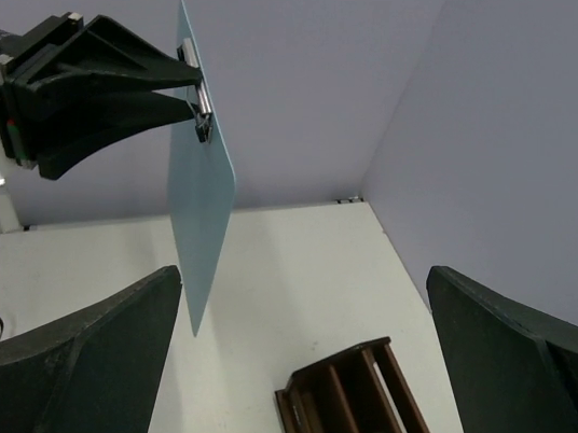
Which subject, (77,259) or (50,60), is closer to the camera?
(50,60)

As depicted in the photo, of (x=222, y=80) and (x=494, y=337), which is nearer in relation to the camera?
(x=494, y=337)

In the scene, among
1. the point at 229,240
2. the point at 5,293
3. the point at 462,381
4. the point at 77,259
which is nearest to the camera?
the point at 462,381

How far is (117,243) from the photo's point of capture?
740mm

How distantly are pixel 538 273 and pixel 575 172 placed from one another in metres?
0.145

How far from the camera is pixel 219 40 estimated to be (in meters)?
0.622

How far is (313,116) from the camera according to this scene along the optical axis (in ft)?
2.555

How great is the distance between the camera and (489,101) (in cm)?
61.8

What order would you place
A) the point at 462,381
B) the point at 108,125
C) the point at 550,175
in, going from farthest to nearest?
the point at 550,175, the point at 108,125, the point at 462,381

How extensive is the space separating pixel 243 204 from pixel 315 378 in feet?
1.410

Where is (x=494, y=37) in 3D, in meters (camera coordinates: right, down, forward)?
(0.299, -0.262, 0.597)

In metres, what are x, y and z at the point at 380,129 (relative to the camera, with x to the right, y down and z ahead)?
(0.185, -0.176, 0.853)

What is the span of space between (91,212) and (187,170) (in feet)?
1.581

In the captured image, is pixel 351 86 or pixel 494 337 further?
pixel 351 86

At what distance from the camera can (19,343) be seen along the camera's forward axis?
0.086m

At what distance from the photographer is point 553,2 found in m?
0.512

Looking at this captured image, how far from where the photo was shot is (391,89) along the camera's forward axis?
785 millimetres

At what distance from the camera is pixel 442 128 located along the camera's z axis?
2.337ft

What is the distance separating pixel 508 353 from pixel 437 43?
2.385 feet

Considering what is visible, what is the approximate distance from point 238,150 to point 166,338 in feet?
2.207

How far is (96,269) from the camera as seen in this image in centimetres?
70.0

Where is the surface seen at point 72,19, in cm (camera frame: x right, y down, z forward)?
(-14.4, -13.1, 28.4)

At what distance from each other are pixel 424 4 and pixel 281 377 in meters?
0.629
